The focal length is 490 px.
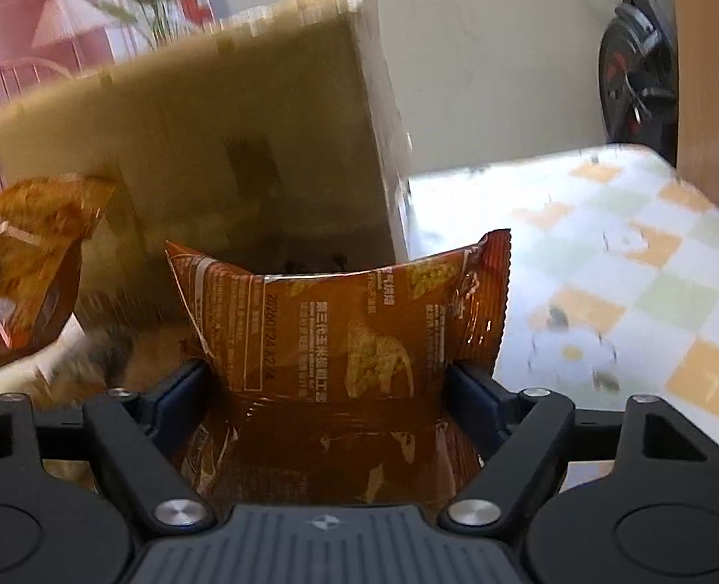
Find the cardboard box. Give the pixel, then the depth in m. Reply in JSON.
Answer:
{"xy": [223, 150], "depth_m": 0.280}

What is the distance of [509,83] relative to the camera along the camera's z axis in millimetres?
1519

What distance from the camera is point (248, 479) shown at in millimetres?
119

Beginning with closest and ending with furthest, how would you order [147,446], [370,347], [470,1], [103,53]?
[147,446]
[370,347]
[103,53]
[470,1]

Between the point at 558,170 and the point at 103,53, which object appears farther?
the point at 103,53

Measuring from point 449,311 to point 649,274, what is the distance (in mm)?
282

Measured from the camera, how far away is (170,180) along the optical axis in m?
0.30

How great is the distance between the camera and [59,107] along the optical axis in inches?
10.68

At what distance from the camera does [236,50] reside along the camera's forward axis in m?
0.24

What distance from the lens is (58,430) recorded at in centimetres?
7.9

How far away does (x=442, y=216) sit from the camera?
1.530 feet

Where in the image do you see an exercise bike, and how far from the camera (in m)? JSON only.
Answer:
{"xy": [633, 56], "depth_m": 1.071}

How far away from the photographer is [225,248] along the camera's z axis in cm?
31.8

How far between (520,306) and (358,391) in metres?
0.24

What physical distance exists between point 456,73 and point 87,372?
151.4 centimetres

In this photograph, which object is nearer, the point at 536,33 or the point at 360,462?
the point at 360,462

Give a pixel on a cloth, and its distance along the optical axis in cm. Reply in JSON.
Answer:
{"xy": [666, 311], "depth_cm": 29.7}

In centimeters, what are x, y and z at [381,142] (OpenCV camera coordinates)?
(1.3, -8.6, 28.2)

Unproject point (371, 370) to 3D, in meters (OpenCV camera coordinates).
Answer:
(0.003, 0.019, 0.124)
